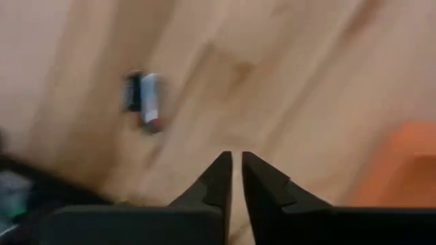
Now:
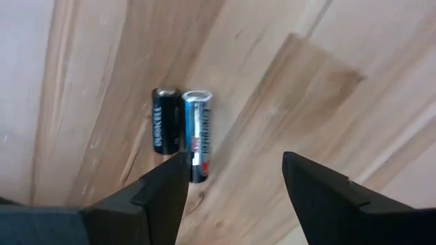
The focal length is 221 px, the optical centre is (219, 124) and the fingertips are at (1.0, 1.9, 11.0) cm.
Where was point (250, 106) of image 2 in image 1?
[186, 85]
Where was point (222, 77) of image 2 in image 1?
[170, 65]
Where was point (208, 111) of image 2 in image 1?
[161, 85]
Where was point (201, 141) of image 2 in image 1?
[155, 104]
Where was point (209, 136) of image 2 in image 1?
[161, 100]
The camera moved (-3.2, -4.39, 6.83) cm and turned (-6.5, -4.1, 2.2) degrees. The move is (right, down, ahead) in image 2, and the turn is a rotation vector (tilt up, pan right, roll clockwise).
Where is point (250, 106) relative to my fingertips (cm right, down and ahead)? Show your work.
Match in image 1: (186, 85)
Lens distortion: small
With the camera's turn undone = (186, 85) rotated by (6.5, 4.1, -2.2) degrees = (199, 60)
Disparity in x = 199 - 250 = -51 px
Pixels from centre = 199 - 219 = -20 px
Depth = (focal length · move right - pixels from centre · move ahead) / disparity = (221 · (-3.2) - (-20) · 6.83) / (-51) = (-707.2 - (-136.6)) / (-51) = -570.6 / (-51) = 11.2 cm
Right of the camera = (x - centre x) · depth / focal length = (250 - 219) · 11.2 / 221 = 1.6 cm
Down from the camera = (y - centre y) · depth / focal length = (106 - 124) · 11.2 / 221 = -0.9 cm
Offset = (right, down, depth) - fingertips = (1.6, -0.9, 11.2) - (1.0, 1.9, 11.0) = (0.6, -2.8, 0.2) cm
Between the fingers? no
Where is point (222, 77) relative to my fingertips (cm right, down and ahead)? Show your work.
Match in image 1: (170, 65)
Lens distortion: small
With the camera's turn undone = (170, 65) rotated by (6.5, 4.1, -2.2) degrees = (182, 40)
Disparity in x = 182 - 222 = -40 px
Pixels from centre = 182 - 219 = -37 px
Depth = (focal length · move right - pixels from centre · move ahead) / disparity = (221 · (-3.2) - (-37) · 6.83) / (-40) = (-707.2 - (-252.71)) / (-40) = -454.49 / (-40) = 11.4 cm
Right of the camera = (x - centre x) · depth / focal length = (222 - 219) · 11.4 / 221 = 0.2 cm
Down from the camera = (y - centre y) · depth / focal length = (77 - 124) · 11.4 / 221 = -2.4 cm
Offset = (right, down, depth) - fingertips = (0.2, -2.4, 11.4) - (1.0, 1.9, 11.0) = (-0.8, -4.3, 0.4) cm
Between the fingers? no
